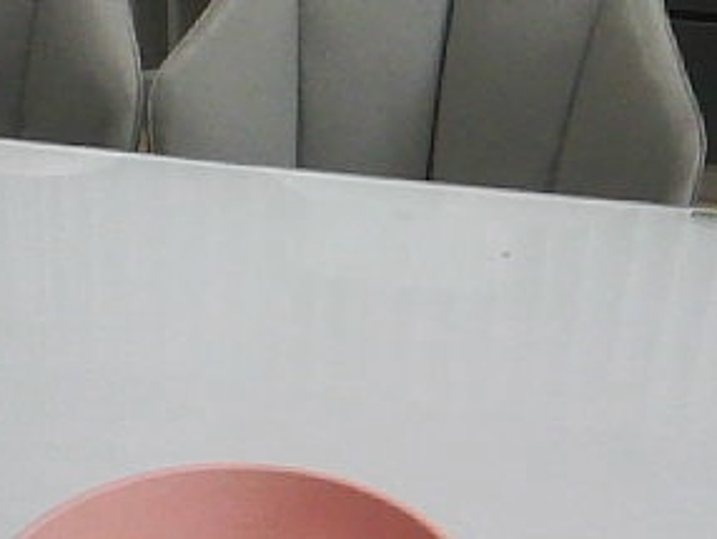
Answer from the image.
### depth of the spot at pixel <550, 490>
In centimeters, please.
Along the camera's viewing axis, the spot at pixel <550, 490> is 50.7 cm out.

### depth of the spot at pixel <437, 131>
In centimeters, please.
Along the camera's viewing axis, the spot at pixel <437, 131> is 114.1 cm out.

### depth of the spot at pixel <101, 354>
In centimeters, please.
Along the camera's viewing axis, the spot at pixel <101, 354> is 59.5 cm out.

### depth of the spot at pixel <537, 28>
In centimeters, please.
Along the camera's viewing axis, the spot at pixel <537, 28> is 109.6 cm out.

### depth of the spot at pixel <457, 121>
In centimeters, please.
Along the camera's viewing axis, the spot at pixel <457, 121> is 113.1 cm out.

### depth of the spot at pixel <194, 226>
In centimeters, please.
Along the camera's viewing axis, the spot at pixel <194, 226> is 76.0 cm out.

